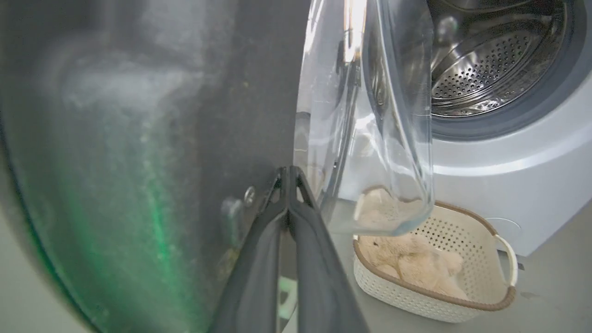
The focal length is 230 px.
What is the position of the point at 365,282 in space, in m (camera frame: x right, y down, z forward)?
(0.155, 0.262, 0.488)

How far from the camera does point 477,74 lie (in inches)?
25.89

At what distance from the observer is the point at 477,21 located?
606 mm

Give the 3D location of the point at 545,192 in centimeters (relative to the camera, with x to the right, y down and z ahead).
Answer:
(52.4, 6.3, 44.0)

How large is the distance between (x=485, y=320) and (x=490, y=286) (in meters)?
0.111

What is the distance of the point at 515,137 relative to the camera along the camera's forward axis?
0.424 m

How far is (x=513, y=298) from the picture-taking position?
0.369 m

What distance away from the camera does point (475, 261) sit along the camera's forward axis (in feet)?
1.669

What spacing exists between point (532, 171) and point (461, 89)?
376mm

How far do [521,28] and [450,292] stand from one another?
0.703m

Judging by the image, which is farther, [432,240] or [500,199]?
[432,240]

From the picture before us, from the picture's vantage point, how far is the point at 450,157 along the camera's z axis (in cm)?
49.6

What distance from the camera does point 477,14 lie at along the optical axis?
595mm

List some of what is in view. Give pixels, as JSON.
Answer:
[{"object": "glass bowl", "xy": [370, 116]}]

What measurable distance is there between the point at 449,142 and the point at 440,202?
0.157m

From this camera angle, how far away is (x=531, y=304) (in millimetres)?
488

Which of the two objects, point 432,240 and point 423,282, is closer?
point 423,282
